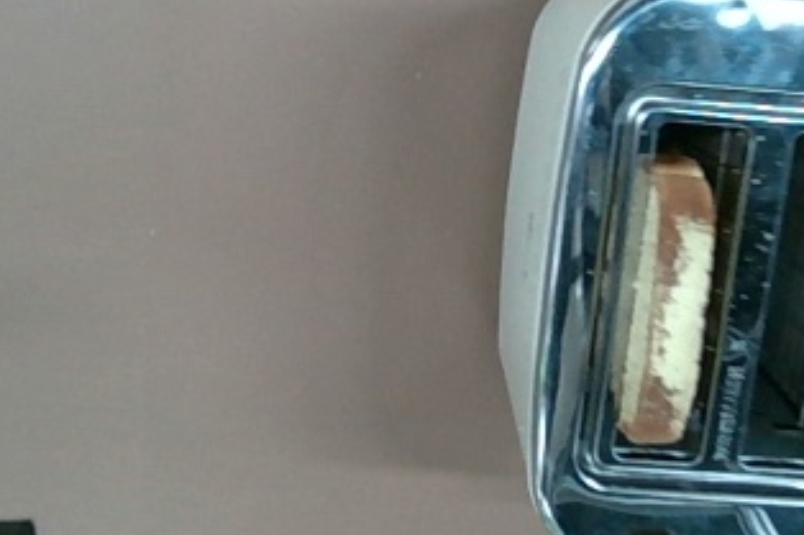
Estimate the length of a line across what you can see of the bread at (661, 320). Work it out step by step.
Physical size ≈ 10.6 cm
Edge pixels: (649, 445), (677, 157)
Size in the image = √((677 − 649)² + (445 − 157)²) = 289 px
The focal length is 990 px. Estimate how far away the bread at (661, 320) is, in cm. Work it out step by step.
Depth = focal length × physical size ÷ size in the image = 990 × 10.6 ÷ 289 = 36.3 cm
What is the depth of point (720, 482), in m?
0.404
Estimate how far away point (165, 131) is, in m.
0.553
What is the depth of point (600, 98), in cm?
36.8
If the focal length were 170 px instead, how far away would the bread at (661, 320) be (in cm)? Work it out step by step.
Depth = focal length × physical size ÷ size in the image = 170 × 10.6 ÷ 289 = 6.2 cm
